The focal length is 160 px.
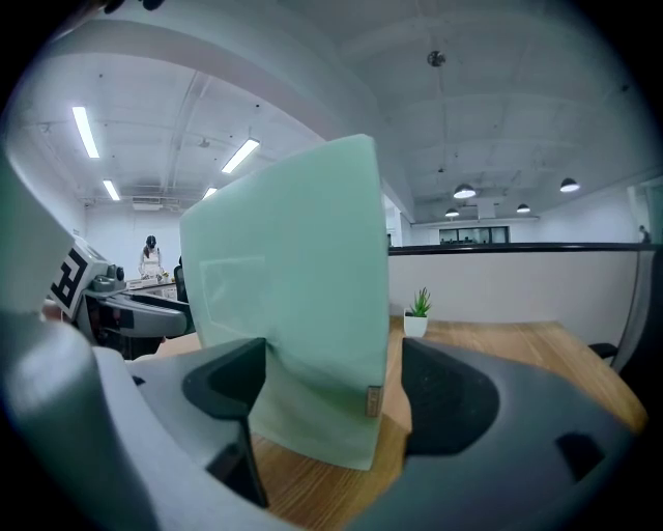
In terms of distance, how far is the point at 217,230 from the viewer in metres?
0.097

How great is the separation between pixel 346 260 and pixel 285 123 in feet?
11.757

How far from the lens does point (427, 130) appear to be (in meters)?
2.231

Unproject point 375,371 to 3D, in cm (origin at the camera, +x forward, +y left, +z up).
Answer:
(6.9, -2.3, -5.6)

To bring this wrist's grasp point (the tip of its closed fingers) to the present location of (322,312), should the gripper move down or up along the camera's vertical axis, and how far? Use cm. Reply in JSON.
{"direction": "up", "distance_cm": 2.9}

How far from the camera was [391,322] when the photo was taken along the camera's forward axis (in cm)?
51.6

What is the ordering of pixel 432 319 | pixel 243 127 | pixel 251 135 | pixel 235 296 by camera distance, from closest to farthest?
1. pixel 235 296
2. pixel 432 319
3. pixel 243 127
4. pixel 251 135

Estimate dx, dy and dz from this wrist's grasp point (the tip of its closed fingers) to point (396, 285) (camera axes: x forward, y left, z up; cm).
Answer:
(43.9, -24.5, -3.0)

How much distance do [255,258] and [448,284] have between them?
569mm

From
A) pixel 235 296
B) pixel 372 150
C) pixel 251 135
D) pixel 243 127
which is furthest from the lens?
pixel 251 135

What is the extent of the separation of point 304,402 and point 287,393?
14mm

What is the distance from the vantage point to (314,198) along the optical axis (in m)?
0.070

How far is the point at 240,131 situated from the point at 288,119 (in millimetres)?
961

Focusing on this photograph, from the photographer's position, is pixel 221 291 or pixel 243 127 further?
pixel 243 127

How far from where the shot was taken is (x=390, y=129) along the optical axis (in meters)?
2.320

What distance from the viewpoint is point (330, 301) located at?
73 mm

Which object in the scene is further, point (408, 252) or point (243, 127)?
point (243, 127)

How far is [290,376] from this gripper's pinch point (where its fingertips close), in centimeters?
3.5

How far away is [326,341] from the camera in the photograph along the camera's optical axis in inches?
2.97

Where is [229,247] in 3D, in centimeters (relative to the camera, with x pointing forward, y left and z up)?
(9.4, 6.9, 1.1)

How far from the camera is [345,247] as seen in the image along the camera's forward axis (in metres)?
0.068

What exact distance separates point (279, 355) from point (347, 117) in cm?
200.0

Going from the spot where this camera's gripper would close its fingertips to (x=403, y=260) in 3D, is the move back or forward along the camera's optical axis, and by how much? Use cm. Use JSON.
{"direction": "forward", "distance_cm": 41.9}

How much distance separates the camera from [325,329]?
0.075 metres

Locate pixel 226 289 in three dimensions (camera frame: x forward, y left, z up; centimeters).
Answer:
(9.9, 7.5, -1.9)

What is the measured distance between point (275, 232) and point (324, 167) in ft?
0.136

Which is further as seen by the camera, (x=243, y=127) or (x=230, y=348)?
(x=243, y=127)
